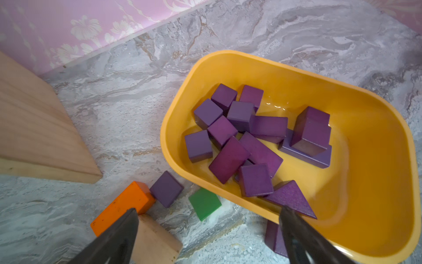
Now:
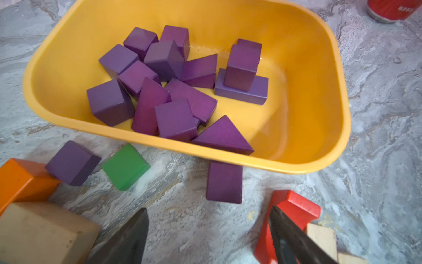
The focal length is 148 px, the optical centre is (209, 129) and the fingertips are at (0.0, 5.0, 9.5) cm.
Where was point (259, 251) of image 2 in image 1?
out of view
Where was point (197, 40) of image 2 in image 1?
[267, 97]
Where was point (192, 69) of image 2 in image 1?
[262, 125]
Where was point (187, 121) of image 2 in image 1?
[266, 186]
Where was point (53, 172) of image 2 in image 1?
[154, 194]
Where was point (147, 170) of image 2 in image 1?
[219, 207]
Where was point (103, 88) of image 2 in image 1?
[197, 137]
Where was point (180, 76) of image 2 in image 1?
[252, 130]
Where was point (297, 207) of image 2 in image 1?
out of view
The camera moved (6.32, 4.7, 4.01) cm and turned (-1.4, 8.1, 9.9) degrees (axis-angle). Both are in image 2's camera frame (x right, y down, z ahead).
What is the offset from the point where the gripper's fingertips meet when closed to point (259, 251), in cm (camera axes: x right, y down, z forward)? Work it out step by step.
Match in image 1: out of view, so can't triangulate
Depth by eye ~ 12.5 cm
Right of the camera ~ 4.2 cm
Down from the camera ~ 9.7 cm
From the fingertips = (right, down, depth) - fingertips = (4.2, 9.7, 12.5) - (0.0, 5.0, 9.5) = (4.2, 4.7, 3.0) cm
Between the fingers? no
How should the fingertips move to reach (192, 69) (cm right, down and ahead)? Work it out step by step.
Match in image 1: (262, 125)
Lens distortion: small
Corrected for the turn = (262, 125) rotated by (1.4, -8.1, -9.9) degrees = (238, 115)
Parallax in x = 238 - 192 = 46 px
Pixels from centre = 238 - 209 = 29 px
Depth = (focal length * move right - pixels from centre * move ahead) / parallax = (148 * 6.32 - 29 * 4.01) / 46 = (935.36 - 116.29) / 46 = 819.07 / 46 = 17.8 cm
Right of the camera ~ -2.0 cm
Down from the camera ~ -6.8 cm
From the fingertips = (right, down, depth) - fingertips = (-2.0, -6.8, 17.8) - (0.0, 5.0, 9.5) = (-2.0, -11.8, 8.3) cm
Between the fingers? no
